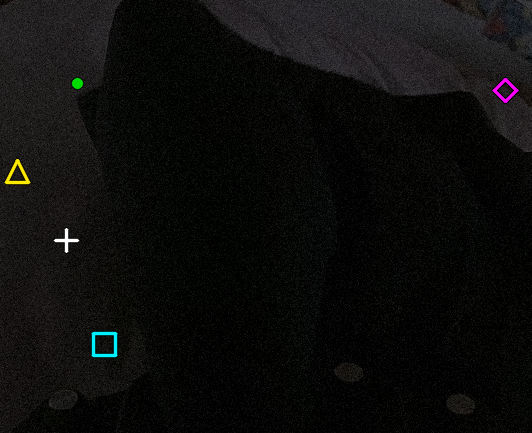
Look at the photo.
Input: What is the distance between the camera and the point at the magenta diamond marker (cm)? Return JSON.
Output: {"result_cm": 56.2}
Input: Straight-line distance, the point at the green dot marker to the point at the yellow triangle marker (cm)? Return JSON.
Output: {"result_cm": 10.2}
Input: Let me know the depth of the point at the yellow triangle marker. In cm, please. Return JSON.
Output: {"result_cm": 21.1}
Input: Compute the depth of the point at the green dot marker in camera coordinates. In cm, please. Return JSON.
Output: {"result_cm": 27.1}
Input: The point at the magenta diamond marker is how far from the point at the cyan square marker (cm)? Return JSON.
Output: {"result_cm": 72.8}
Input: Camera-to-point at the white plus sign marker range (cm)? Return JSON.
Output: {"result_cm": 20.5}
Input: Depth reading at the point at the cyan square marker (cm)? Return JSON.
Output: {"result_cm": 18.1}
